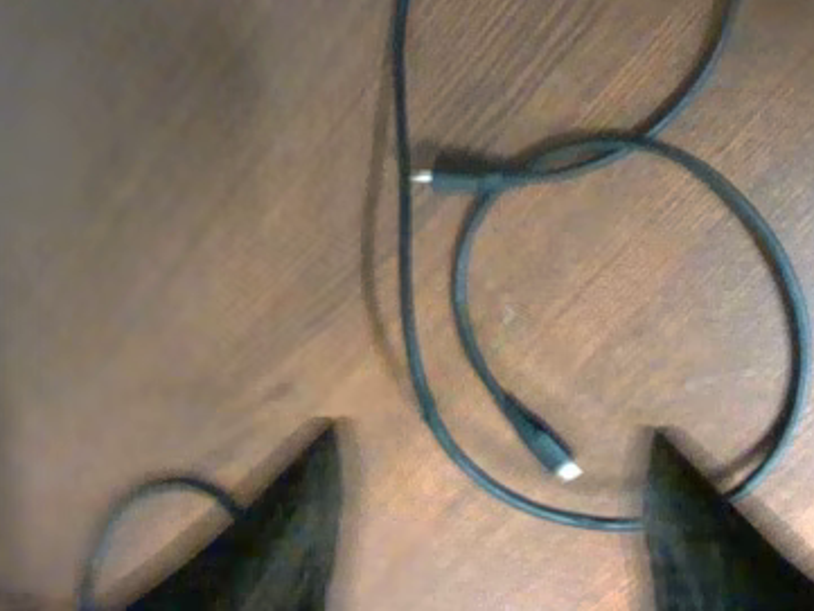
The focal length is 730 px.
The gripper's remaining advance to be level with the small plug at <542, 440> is 20 centimeters.
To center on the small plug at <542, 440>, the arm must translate right.
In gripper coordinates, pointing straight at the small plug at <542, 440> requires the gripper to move down.
